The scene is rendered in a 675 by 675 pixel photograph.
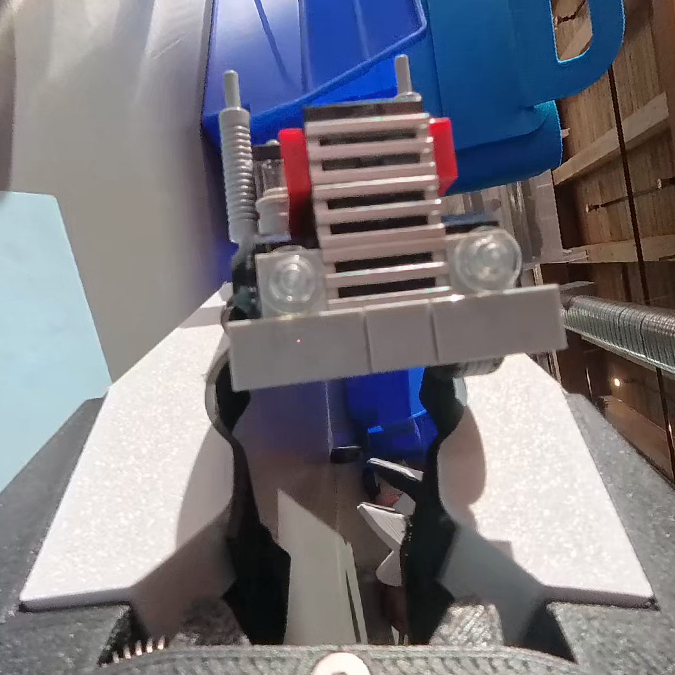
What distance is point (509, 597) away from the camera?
2.56 inches

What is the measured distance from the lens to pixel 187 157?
208 millimetres

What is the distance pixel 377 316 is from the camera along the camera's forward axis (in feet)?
0.247

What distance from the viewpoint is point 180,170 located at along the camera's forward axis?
19.9cm

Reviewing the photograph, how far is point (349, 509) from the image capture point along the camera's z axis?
37.1cm

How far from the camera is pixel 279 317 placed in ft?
0.245

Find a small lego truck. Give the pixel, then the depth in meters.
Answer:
(382, 229), 0.086 meters

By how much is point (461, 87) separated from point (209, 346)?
0.546m

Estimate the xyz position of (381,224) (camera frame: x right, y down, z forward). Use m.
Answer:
(0.007, -0.019, 0.088)

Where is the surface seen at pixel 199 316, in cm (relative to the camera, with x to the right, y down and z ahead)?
(-3.1, -0.5, 11.6)

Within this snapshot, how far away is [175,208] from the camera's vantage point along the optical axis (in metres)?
0.189

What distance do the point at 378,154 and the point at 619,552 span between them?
7.0cm

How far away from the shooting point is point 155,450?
3.22 inches
